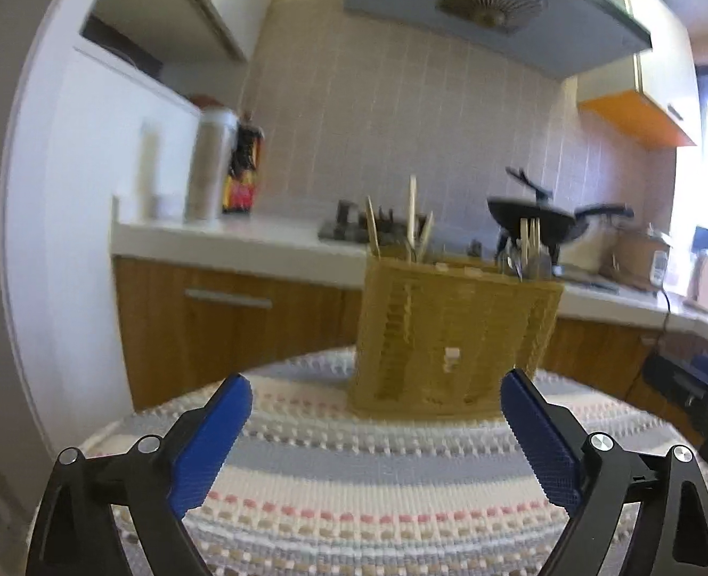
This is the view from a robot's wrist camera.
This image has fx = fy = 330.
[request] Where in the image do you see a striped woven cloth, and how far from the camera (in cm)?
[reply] column 367, row 498, 19.4 centimeters
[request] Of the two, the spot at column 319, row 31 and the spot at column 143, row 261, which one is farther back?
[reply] The spot at column 319, row 31
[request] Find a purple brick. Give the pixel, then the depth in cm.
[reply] Not in the image
